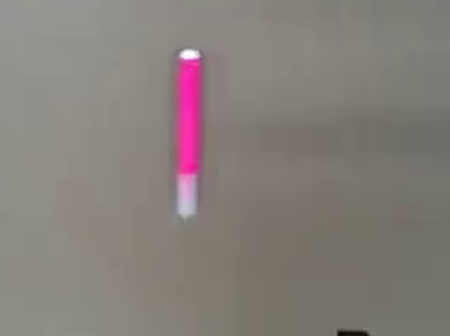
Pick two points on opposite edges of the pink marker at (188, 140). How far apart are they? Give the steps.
True span ≈ 13.6 cm
Endpoints: (188, 218), (190, 49)
Span in the image = √((190 − 188)² + (218 − 49)²) = 169 px
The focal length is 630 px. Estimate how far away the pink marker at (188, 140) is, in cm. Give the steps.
Distance from the camera = focal length × true span / span in the image = 630 × 13.6 / 169 = 50.7 cm
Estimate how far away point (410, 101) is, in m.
0.49
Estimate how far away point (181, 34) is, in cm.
47.7
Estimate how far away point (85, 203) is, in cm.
51.8
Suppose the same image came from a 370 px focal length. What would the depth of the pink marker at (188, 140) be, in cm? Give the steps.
Distance from the camera = focal length × true span / span in the image = 370 × 13.6 / 169 = 29.8 cm
